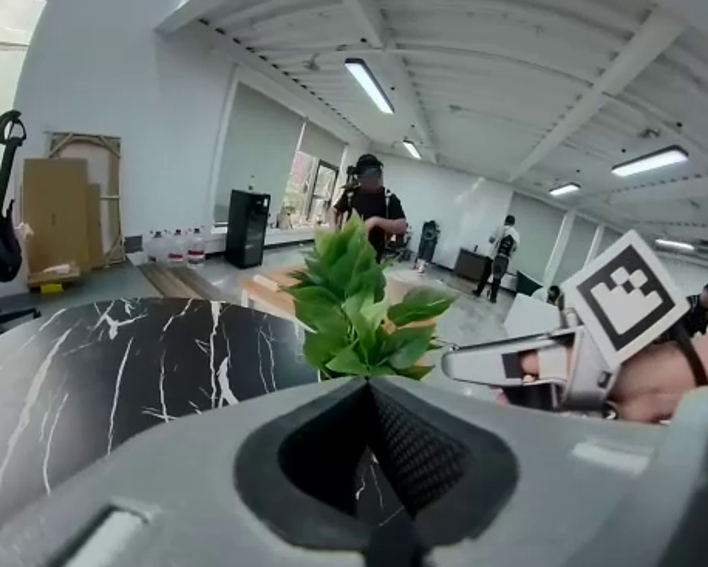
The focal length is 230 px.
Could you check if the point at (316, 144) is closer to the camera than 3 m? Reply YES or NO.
NO
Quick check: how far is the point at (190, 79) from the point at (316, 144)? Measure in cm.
302.1 cm
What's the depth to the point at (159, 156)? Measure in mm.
2007 mm
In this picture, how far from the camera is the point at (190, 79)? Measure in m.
1.834 m
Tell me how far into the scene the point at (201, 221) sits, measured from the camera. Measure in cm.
288.2 cm
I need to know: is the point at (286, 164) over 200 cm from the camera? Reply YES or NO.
YES
